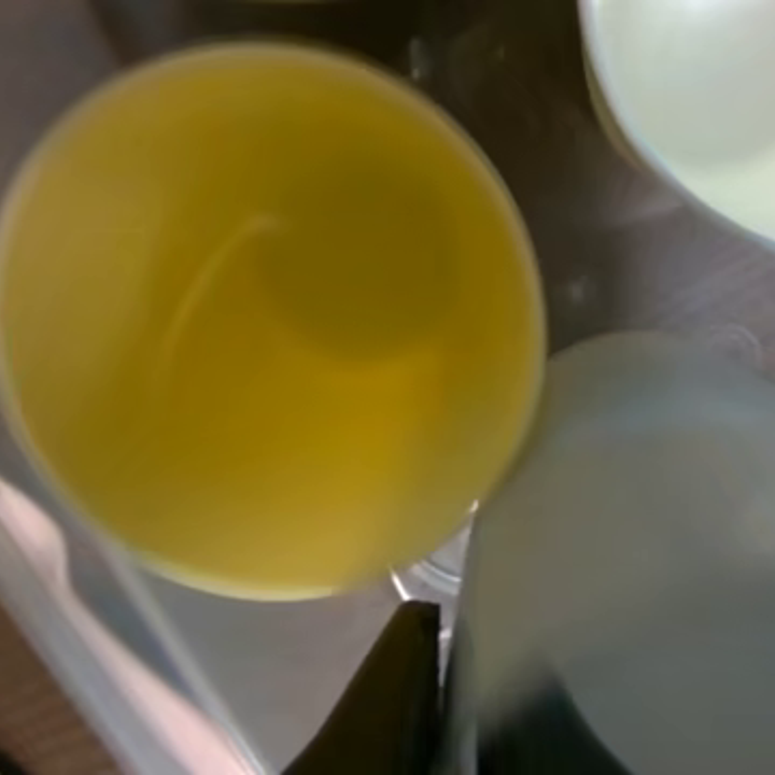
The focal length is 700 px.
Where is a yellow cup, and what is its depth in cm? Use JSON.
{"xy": [246, 461], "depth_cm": 11.3}
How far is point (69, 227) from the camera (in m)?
0.095
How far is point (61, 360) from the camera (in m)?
0.100
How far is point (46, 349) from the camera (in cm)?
9.8
